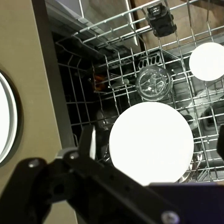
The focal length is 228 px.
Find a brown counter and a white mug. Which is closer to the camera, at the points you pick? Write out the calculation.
Brown counter: at (39, 102), depth ≈ 38.4 cm
White mug: at (209, 61), depth ≈ 49.5 cm
Compare the depths: 38.4 < 49.5
Closer: brown counter
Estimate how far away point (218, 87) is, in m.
0.603
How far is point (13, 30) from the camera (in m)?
0.398
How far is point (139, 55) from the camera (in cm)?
66.5
